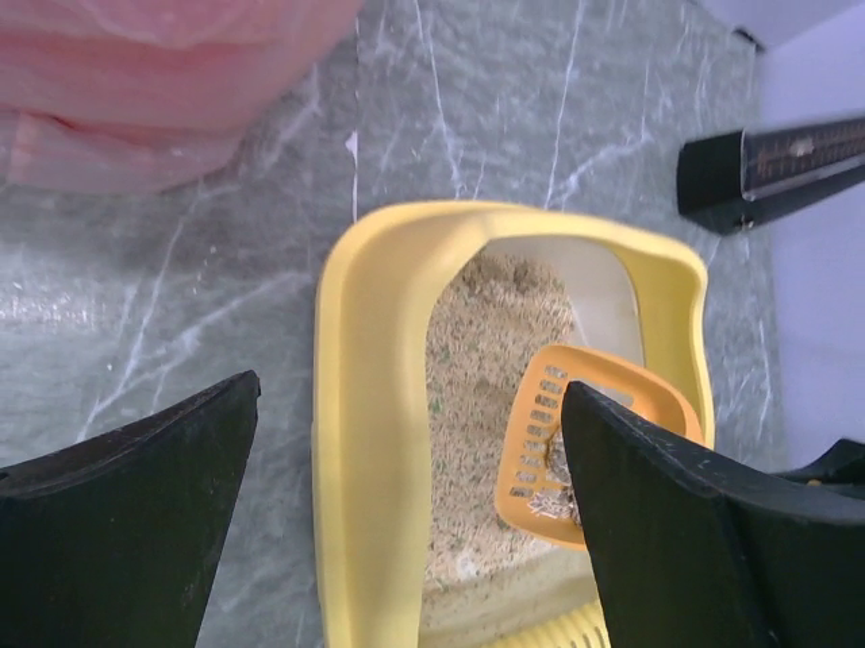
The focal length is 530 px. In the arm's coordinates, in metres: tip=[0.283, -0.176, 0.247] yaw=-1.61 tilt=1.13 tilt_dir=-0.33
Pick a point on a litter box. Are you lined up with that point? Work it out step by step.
Litter box: at (635, 284)
Spot straight below the gripper: (233, 402)
Offset right in the image: about 0.280 m
Offset up in the image: about 0.100 m
Image right, in the arm's axes = (cos(yaw), sin(yaw)) = (cos(-1.61), sin(-1.61)) = (-0.039, -0.999)
Image up, in the arm's axes = (-sin(yaw), cos(yaw)) = (0.999, -0.039)
Move = offset right * image right + offset up * image up = 0.280 * (-0.039, -0.999) + 0.100 * (0.999, -0.039) = (0.089, -0.284) m
New position = tip + move = (0.283, -0.176) + (0.089, -0.284) = (0.372, -0.460) m
Length of the move = sqrt(0.089^2 + (-0.284)^2) = 0.298 m
Lined up (within 0.02 m)? 0.298 >= 0.02, so no
